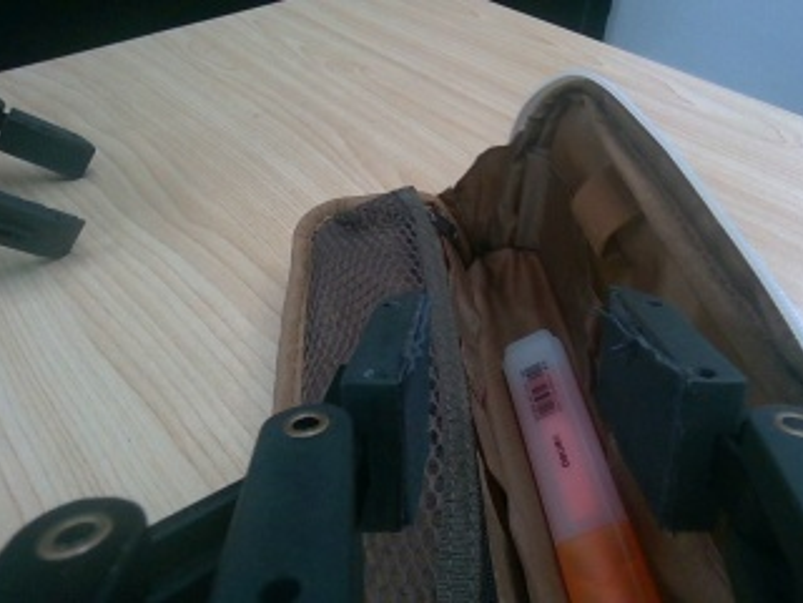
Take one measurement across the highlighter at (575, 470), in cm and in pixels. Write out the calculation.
Actual size ≈ 2.3 cm
Edge pixels: (537, 485), (603, 460)
Size in pixels = sqrt((603 - 537)^2 + (485 - 460)^2) = 71 px
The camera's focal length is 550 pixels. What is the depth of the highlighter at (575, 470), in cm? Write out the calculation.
Distance from the camera = focal length * actual size / size in pixels = 550 * 2.3 / 71 = 17.8 cm
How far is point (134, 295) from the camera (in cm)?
25.2
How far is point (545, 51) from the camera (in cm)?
46.4
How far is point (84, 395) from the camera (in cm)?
21.4
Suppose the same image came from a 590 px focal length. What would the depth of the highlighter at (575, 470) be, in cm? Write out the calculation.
Distance from the camera = focal length * actual size / size in pixels = 590 * 2.3 / 71 = 19.1 cm
